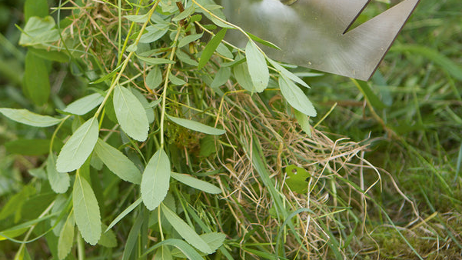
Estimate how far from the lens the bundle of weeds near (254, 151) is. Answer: around 742 mm
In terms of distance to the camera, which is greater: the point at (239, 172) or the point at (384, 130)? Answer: the point at (384, 130)
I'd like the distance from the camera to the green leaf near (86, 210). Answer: around 677 mm
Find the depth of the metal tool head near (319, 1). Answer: around 751 mm
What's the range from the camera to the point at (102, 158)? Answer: around 693 mm
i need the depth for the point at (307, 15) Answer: around 759 mm
